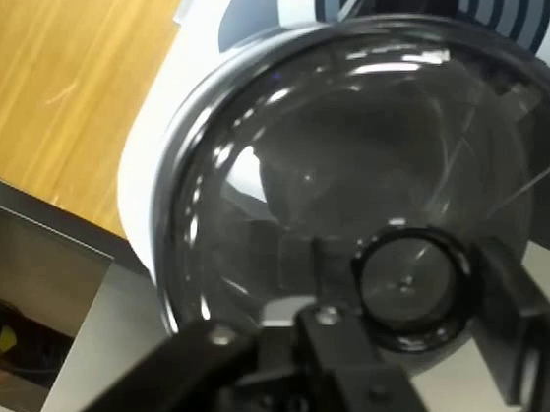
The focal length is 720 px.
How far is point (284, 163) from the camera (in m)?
0.17
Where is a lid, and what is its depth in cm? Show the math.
Location: (394, 143)
Opposite edges: (392, 16), (392, 347)
Size in pixels = 347 - 16 = 331 px
Real size ≈ 8.0 cm
Depth = focal length · real size / size in pixels = 720 · 8.0 / 331 = 17.4 cm
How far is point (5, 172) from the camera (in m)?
0.83
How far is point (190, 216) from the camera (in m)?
0.18
